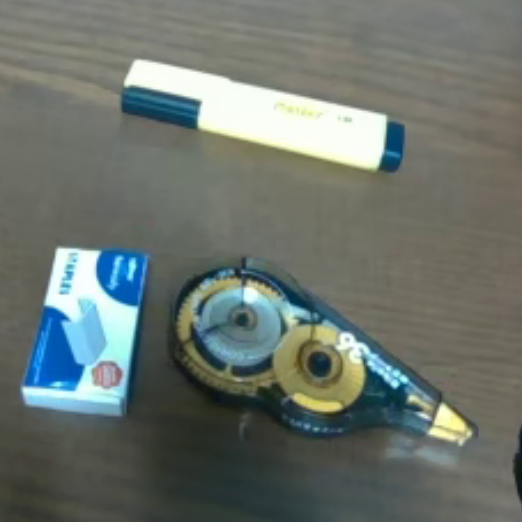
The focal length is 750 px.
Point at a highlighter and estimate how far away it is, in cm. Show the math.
Pixel: (182, 97)
Opposite edges: (124, 83), (404, 149)
Size in pixels = sqrt((404 - 124)^2 + (149 - 83)^2) = 288 px
Actual size: about 11.7 cm
Distance from the camera = focal length * actual size / size in pixels = 750 * 11.7 / 288 = 30.5 cm
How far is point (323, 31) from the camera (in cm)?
36.5
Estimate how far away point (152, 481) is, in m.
0.215
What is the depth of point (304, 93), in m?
0.334
